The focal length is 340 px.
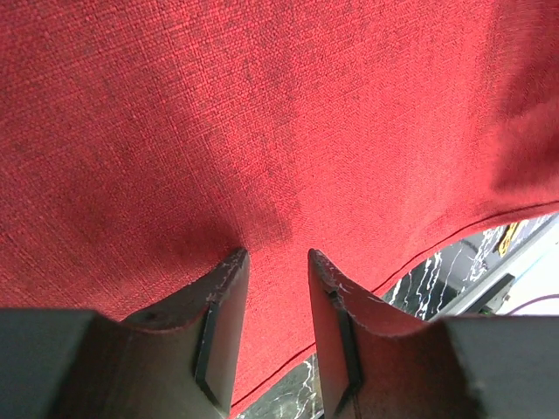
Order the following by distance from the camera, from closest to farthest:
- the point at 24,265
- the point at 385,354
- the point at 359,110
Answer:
the point at 385,354 → the point at 24,265 → the point at 359,110

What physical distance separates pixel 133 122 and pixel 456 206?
9.60 inches

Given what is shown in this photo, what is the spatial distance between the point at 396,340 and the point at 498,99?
231 millimetres

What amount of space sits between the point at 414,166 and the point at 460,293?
0.260m

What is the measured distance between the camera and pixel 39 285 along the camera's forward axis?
0.343 ft

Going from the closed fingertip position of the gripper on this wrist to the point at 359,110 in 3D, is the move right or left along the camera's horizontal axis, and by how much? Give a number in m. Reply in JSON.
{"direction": "right", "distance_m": 0.037}

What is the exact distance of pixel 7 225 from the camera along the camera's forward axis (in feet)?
0.304

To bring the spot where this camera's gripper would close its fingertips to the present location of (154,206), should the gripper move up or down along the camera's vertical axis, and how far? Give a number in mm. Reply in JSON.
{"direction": "up", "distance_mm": 21}

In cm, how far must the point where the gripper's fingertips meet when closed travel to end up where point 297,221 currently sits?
2.0

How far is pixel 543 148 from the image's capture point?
9.43 inches

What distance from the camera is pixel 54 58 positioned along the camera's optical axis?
8.2cm

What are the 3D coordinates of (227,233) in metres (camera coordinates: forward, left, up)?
(0.137, 0.021, -0.008)

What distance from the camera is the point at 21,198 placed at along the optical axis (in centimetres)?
9.2

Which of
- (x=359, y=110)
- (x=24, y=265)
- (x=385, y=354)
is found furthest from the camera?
(x=359, y=110)

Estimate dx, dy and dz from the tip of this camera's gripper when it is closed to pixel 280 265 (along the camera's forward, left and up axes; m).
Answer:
(0.017, -0.002, -0.007)

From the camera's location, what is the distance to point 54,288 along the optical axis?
0.353ft

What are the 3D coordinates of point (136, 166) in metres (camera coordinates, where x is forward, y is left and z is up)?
(0.105, 0.045, 0.014)

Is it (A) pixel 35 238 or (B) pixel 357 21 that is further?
(B) pixel 357 21

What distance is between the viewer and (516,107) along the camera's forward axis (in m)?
0.222

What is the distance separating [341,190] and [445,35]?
91 mm

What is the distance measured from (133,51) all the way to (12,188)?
0.159 ft

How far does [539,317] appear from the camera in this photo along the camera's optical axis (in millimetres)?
34

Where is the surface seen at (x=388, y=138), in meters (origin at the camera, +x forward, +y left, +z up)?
(0.172, -0.054, 0.038)

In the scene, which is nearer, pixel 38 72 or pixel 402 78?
pixel 38 72

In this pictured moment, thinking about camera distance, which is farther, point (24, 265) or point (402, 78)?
point (402, 78)

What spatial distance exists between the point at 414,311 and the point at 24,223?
0.315 meters

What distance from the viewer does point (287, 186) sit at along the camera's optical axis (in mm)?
144
